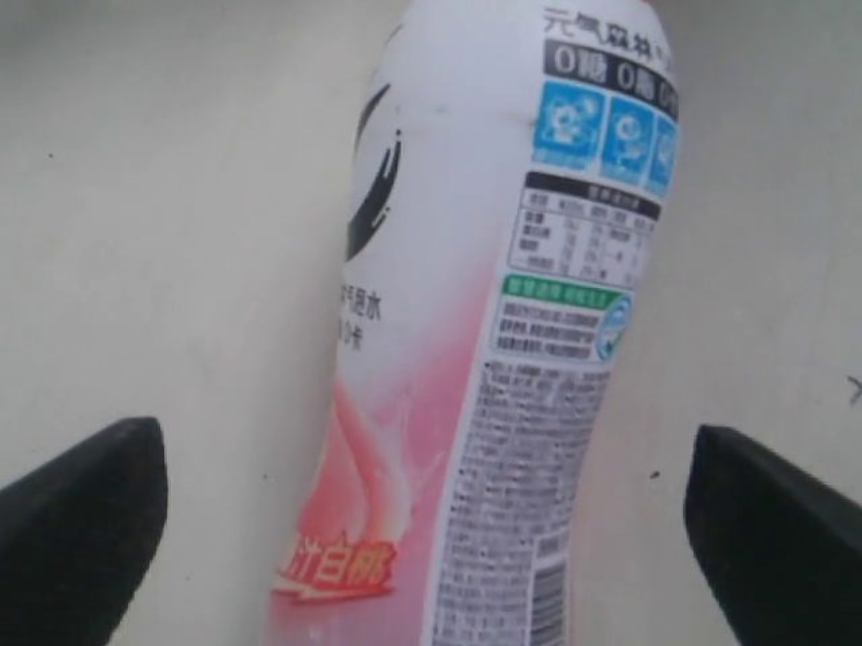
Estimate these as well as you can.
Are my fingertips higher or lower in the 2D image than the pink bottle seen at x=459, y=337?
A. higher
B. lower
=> B
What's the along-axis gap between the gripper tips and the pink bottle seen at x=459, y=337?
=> 0.3 in.
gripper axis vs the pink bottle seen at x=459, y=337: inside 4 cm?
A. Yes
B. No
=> A
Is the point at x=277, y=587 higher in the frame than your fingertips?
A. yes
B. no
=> B
